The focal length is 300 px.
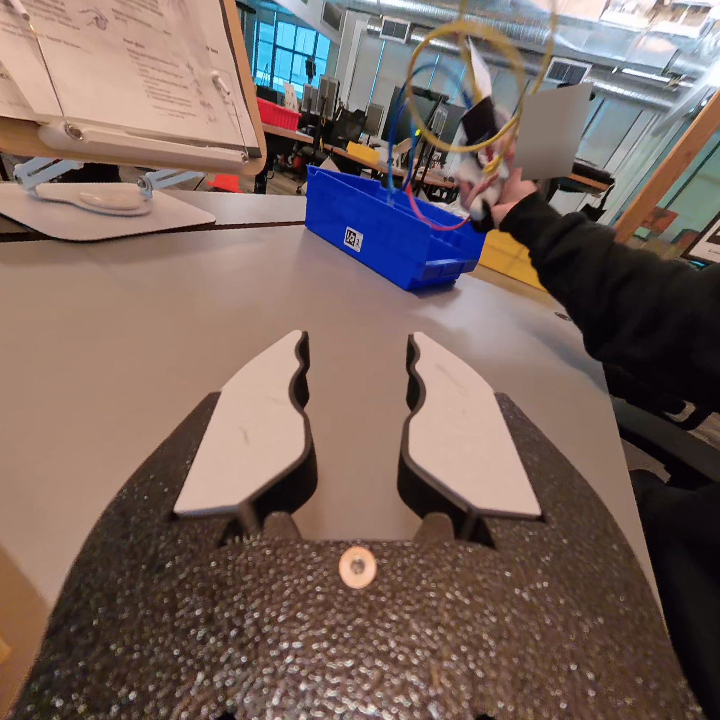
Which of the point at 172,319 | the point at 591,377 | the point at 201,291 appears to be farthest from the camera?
the point at 591,377

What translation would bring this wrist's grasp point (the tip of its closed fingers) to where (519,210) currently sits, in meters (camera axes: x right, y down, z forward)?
(0.234, -0.209, 0.300)

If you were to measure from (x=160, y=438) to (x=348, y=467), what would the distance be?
116 mm

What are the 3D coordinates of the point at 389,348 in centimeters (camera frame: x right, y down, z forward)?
(3.2, -1.2, 33.2)

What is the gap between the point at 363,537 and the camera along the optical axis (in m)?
0.168

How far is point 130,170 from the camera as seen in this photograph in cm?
281.7

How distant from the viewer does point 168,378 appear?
0.215 m

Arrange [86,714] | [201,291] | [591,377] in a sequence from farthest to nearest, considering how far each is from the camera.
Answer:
[591,377], [201,291], [86,714]

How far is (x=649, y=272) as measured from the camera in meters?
0.362

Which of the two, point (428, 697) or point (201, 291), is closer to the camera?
point (428, 697)

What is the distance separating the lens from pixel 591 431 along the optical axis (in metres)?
0.318

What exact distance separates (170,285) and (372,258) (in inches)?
12.12

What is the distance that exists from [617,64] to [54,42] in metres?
6.868

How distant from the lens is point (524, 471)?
0.068m

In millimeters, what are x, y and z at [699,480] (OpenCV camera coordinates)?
(418, 148, 372)

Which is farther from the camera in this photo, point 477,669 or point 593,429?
point 593,429

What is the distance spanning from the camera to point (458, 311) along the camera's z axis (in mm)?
479

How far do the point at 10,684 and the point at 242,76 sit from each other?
0.582m

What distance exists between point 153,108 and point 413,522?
449mm

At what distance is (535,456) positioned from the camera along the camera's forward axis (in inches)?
2.84

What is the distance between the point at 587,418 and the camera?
0.336 m

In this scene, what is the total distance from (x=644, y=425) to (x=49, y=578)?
0.592 meters

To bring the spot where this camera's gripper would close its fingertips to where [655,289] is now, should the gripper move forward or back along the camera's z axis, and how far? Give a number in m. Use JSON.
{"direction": "forward", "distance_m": 0.211}

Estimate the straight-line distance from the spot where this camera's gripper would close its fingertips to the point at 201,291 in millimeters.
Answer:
244

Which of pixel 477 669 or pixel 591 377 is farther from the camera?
pixel 591 377

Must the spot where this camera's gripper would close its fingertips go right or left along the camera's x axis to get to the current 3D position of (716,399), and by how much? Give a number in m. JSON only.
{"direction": "right", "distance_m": 0.393}

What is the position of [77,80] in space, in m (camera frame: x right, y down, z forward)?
(-0.238, -0.234, 0.254)
